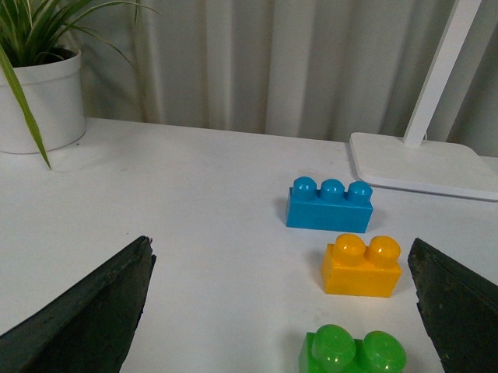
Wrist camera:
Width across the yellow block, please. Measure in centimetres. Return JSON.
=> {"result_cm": 7.1}
